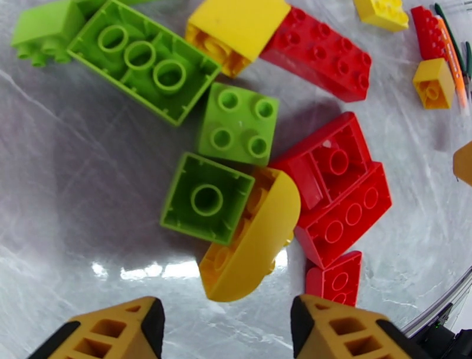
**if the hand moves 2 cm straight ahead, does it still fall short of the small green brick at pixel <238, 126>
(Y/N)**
Y

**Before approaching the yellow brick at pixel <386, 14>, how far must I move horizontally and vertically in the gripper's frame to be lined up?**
right 0.114 m, up 0.142 m

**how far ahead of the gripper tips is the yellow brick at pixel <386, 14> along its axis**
0.102 m

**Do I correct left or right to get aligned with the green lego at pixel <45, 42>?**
left

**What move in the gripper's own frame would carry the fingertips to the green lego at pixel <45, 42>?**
left 0.081 m, up 0.107 m, forward 0.030 m

